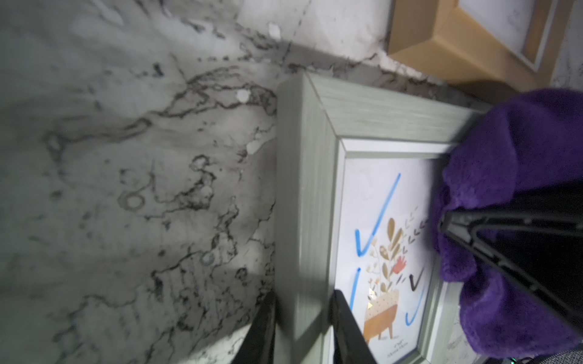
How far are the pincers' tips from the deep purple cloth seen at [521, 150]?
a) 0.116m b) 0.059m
a)
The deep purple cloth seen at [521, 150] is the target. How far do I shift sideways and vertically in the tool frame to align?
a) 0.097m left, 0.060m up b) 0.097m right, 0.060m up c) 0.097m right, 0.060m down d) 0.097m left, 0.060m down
b)
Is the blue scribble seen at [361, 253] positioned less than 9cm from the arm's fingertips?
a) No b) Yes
b)
